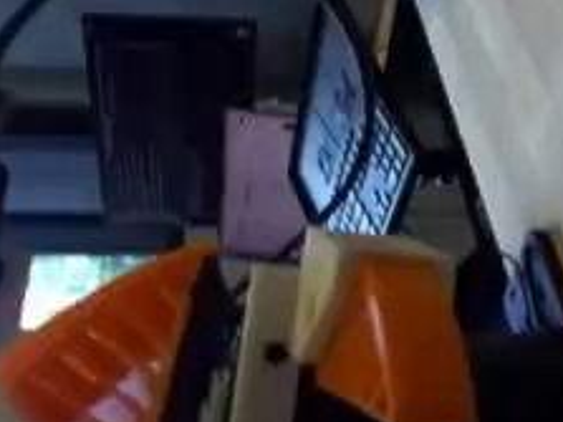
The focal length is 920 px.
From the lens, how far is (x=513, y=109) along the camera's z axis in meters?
0.632

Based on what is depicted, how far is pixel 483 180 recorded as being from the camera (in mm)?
691

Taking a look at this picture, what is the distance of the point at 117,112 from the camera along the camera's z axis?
2091 mm

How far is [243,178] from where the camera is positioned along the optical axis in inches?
77.44

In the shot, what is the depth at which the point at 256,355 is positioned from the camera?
288 mm

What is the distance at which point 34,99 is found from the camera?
311.6 cm

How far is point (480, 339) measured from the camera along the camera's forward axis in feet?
1.650

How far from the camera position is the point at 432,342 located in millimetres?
210

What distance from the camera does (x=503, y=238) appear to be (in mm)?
643
